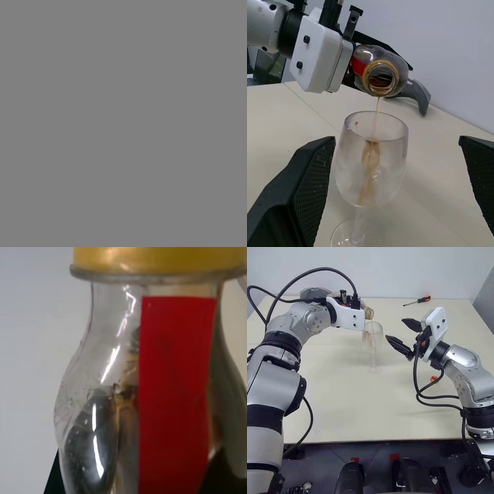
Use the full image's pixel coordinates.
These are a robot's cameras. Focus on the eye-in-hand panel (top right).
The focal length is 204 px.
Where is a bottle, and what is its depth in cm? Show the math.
Position in the image: (380, 71)
Opposite edges: (367, 92), (388, 50)
Size in pixels = √((388 − 367)² + (92 − 50)²) = 47 px
Actual size ≈ 3.8 cm
Depth = focal length × actual size / size in pixels = 204 × 3.8 / 47 = 16.5 cm
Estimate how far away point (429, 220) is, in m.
0.309
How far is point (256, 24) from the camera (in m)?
0.175
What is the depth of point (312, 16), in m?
0.158
